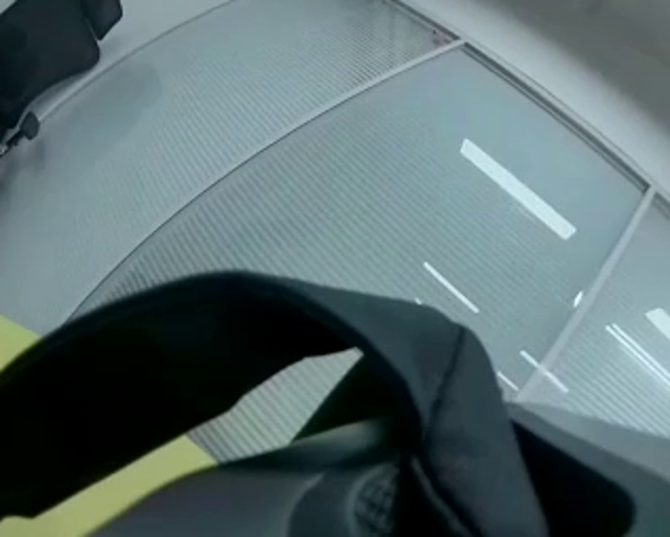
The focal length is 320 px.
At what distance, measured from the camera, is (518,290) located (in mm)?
849

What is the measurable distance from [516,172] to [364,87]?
698 mm

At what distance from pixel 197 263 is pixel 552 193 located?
3.983 ft

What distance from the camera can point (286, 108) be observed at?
1.202 m

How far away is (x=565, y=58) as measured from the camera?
118.2 centimetres

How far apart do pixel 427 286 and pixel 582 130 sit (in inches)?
40.34

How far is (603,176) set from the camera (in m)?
0.935

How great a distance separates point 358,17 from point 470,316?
155.3cm

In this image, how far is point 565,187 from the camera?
0.941m

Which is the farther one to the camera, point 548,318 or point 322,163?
point 322,163

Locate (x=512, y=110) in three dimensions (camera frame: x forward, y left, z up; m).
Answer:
(1.092, -0.696, 0.675)

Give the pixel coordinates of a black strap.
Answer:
(246, 341)

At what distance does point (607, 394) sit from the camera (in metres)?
0.693

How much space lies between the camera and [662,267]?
2.529ft

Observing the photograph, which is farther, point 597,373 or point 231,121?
point 231,121

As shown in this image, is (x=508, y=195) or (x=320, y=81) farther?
(x=320, y=81)

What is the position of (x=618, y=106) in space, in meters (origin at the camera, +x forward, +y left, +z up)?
(1.035, -1.338, 0.837)

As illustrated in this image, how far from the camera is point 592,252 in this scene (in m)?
0.841
